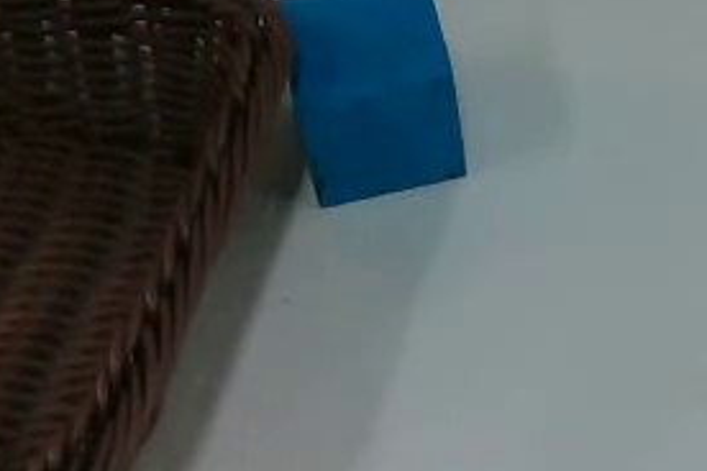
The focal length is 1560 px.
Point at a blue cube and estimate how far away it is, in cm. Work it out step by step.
Location: (372, 85)
Edges: (295, 104), (451, 72)
Apparent size = √((451 - 295)² + (104 - 72)²) = 159 px
True size ≈ 4.7 cm
Distance from the camera = focal length · true size / apparent size = 1560 · 4.7 / 159 = 46.1 cm
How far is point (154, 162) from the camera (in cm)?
49.7
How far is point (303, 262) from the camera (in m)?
0.487
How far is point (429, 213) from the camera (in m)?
0.498
